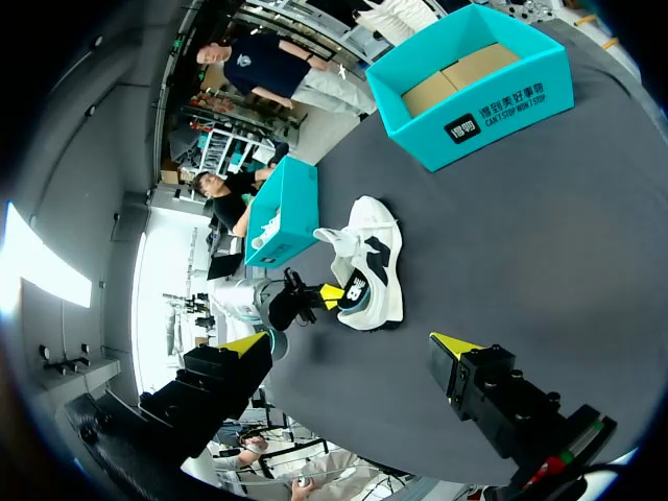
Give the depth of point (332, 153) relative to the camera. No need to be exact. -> 0.71 meters
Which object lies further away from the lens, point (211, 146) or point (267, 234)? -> Point (211, 146)
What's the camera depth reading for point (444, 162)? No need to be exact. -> 0.37 meters
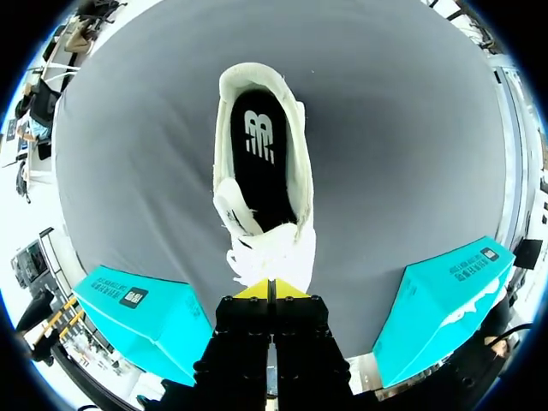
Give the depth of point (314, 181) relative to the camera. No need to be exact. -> 0.23 meters
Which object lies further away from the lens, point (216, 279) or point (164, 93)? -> Point (216, 279)
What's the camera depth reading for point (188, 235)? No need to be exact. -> 0.26 meters
